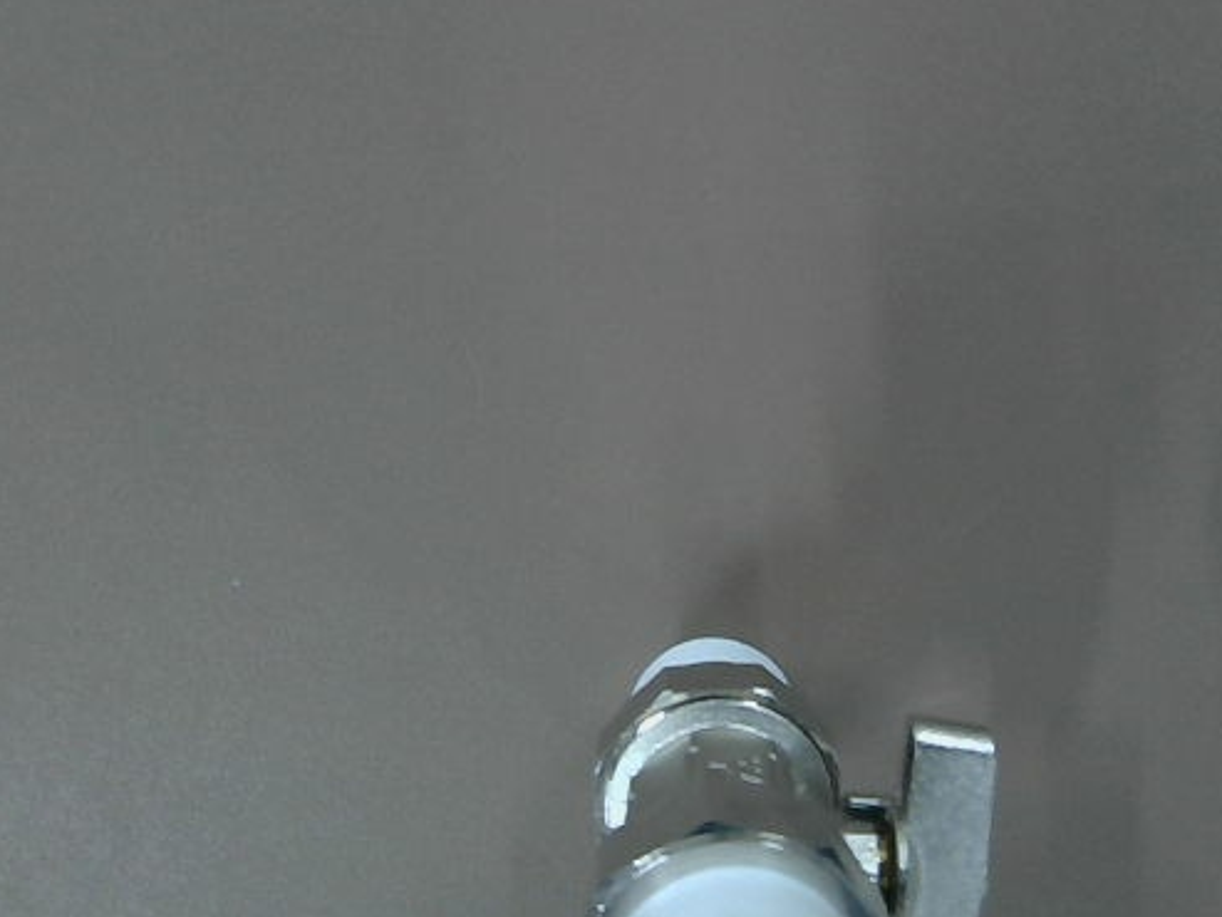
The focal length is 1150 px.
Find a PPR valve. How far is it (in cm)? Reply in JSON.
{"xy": [742, 868], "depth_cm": 14.2}
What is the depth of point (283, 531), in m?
0.222
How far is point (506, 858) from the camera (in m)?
0.232
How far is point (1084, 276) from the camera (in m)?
0.215
